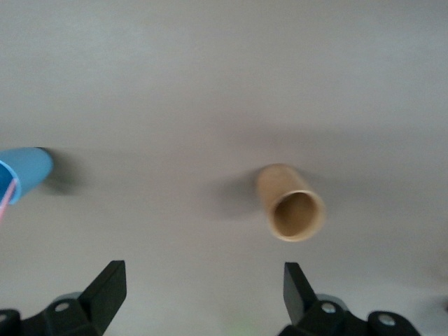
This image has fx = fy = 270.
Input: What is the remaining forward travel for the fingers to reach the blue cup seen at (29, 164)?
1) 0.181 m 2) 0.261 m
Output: 2) 0.261 m
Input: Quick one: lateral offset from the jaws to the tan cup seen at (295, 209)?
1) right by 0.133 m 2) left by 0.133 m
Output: 1) right by 0.133 m
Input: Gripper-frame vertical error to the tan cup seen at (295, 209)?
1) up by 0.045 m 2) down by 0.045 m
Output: 2) down by 0.045 m
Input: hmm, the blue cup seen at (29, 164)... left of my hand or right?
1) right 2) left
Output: 2) left
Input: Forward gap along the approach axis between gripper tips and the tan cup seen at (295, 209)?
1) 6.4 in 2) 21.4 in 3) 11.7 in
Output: 3) 11.7 in
